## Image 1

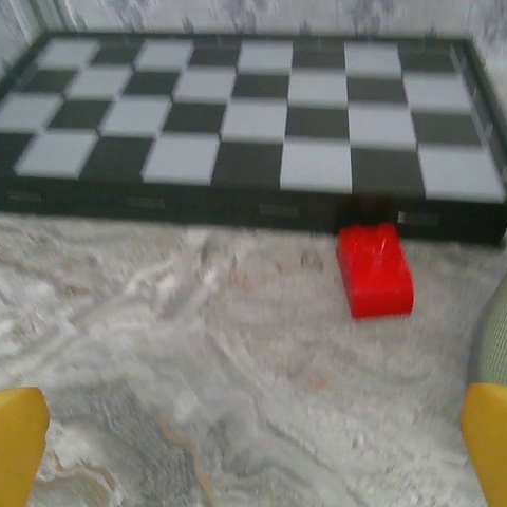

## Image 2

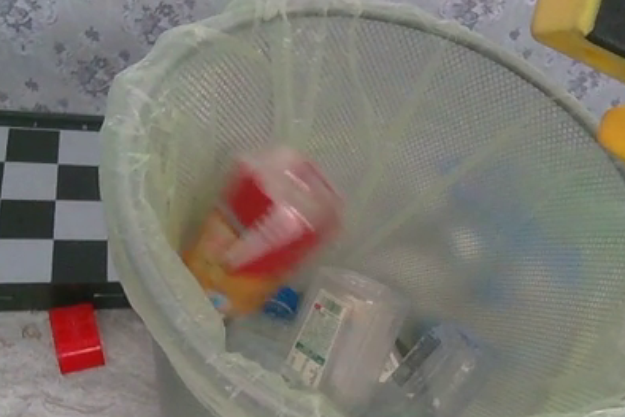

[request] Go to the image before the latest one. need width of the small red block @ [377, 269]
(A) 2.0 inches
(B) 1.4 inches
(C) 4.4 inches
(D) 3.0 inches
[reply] (B) 1.4 inches
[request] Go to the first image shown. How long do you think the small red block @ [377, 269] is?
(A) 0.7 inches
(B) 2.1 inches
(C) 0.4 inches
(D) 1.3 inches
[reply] (B) 2.1 inches
